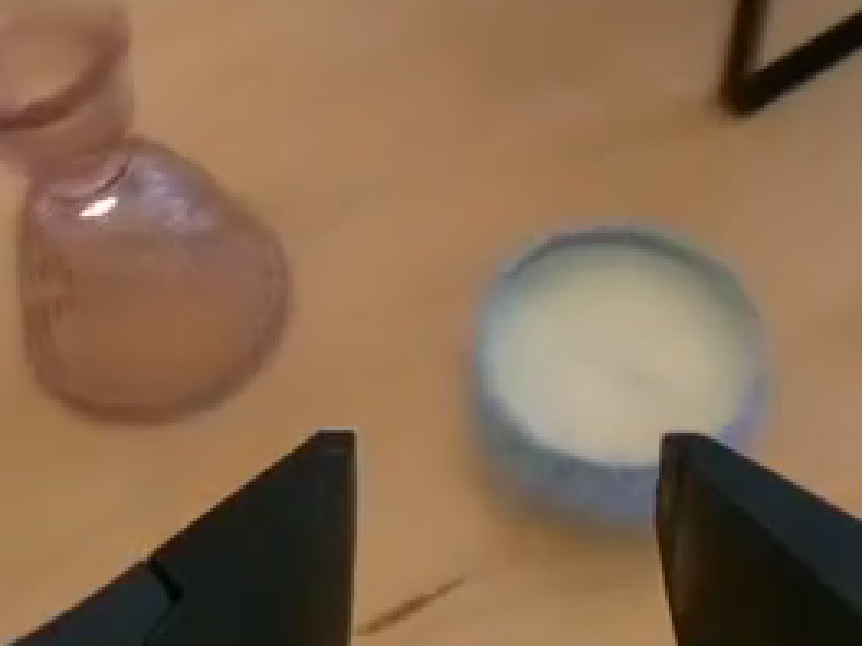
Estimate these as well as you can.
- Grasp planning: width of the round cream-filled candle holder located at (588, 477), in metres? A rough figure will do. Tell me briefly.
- The estimated width of the round cream-filled candle holder located at (588, 477) is 0.06 metres.
